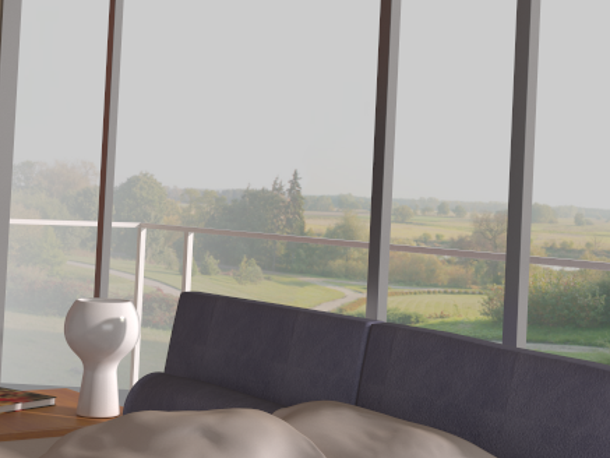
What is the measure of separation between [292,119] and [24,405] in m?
18.9

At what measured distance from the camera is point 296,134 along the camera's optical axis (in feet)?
73.7

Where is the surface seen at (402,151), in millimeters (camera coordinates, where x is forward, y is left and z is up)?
(22370, -1774, 1407)

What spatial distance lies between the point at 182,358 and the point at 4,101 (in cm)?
257

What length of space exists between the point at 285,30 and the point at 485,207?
4847 millimetres

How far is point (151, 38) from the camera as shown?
73.9ft

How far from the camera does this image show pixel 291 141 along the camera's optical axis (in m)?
22.5

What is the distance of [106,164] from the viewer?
4866 mm

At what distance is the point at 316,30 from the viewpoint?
882 inches

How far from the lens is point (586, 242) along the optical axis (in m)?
22.3

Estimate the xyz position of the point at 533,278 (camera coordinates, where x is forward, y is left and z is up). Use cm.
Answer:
(2231, -413, -89)

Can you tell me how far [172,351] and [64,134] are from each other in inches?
774

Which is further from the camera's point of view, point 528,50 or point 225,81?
point 225,81

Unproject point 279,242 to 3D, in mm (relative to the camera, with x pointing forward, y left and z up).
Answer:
(22494, 452, -234)

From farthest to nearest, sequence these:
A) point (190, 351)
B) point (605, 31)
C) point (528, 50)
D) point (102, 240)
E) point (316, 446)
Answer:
point (605, 31)
point (102, 240)
point (190, 351)
point (528, 50)
point (316, 446)

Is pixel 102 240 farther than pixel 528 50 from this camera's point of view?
Yes

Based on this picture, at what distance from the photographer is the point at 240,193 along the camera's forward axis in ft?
73.8

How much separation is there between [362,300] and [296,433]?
788 inches

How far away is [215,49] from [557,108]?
20.7 ft

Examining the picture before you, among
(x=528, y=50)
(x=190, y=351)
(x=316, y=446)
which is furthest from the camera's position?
(x=190, y=351)

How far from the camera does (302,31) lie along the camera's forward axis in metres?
22.4

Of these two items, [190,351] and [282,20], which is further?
[282,20]

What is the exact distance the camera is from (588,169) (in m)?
22.2
